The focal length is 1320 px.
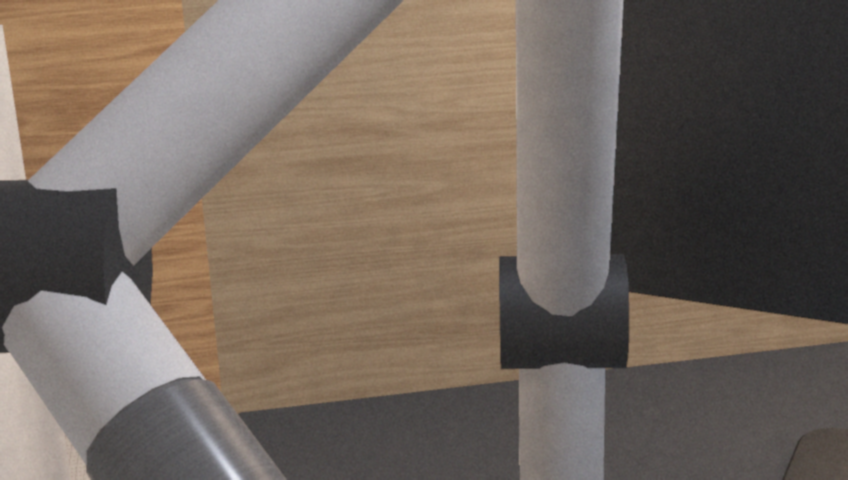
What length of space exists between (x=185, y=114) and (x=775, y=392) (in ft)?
1.95

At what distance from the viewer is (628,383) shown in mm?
932

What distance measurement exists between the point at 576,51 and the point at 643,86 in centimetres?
19.0

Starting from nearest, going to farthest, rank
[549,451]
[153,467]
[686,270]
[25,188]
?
[153,467], [25,188], [549,451], [686,270]

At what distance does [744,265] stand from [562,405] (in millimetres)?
148

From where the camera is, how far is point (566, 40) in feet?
1.79

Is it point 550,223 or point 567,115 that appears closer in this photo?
point 567,115

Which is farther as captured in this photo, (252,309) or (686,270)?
(252,309)

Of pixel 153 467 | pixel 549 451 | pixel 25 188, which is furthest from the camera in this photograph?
pixel 549 451

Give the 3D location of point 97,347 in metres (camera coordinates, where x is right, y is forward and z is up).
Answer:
(-0.100, 0.405, -0.033)

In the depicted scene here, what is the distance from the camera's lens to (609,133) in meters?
0.59

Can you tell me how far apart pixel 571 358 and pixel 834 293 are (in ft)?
0.55

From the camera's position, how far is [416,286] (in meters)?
0.97

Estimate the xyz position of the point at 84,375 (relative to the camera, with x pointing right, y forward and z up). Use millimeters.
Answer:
(-104, 402, -41)

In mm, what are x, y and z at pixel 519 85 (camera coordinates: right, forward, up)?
(42, 578, 68)

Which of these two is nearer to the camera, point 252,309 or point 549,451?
point 549,451

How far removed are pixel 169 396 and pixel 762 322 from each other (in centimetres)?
72.6

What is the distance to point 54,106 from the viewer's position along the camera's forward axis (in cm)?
213.3

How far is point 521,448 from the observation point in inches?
27.41

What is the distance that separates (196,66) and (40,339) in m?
0.10

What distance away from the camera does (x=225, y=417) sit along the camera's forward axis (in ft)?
1.32

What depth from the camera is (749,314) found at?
3.387 feet

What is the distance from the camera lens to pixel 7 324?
0.42m
